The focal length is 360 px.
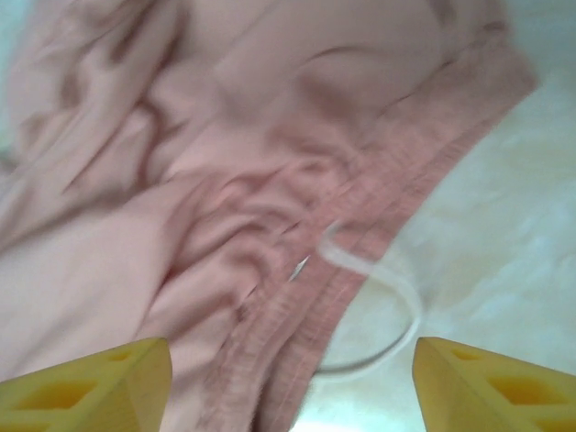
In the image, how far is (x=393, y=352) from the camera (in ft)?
0.753

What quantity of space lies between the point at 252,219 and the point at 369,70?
12.3 centimetres

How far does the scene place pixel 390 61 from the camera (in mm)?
227

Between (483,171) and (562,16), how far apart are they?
0.095 meters

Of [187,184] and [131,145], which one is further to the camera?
[131,145]

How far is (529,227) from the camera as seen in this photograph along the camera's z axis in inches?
8.08

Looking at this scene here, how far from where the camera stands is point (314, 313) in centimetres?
23.5

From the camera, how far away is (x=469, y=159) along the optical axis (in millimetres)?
217

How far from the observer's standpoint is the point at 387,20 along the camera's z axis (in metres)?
0.225

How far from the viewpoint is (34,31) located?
35.5 centimetres

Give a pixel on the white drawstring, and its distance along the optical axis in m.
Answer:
[416,314], 0.225 m

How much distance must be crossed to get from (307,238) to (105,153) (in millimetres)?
202

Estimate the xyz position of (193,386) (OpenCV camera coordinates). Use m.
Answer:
(-0.066, 0.119, 0.249)

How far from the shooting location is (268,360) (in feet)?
0.760

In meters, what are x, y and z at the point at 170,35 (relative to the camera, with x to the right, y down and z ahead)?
(-0.096, -0.147, 0.294)

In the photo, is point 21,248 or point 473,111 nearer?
point 473,111

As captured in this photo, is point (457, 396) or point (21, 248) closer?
point (457, 396)

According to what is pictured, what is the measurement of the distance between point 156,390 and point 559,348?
0.218 metres
